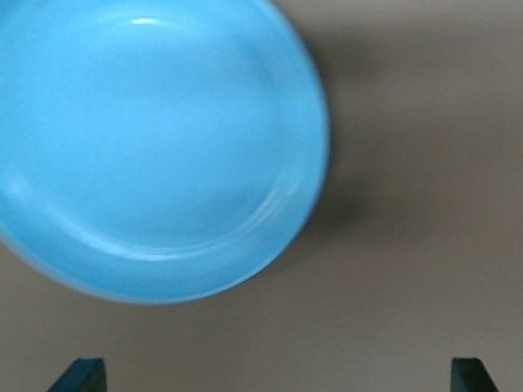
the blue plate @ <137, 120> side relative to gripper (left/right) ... left
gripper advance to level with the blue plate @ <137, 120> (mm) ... 160
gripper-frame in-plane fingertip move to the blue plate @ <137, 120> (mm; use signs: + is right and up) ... [-88, 65]
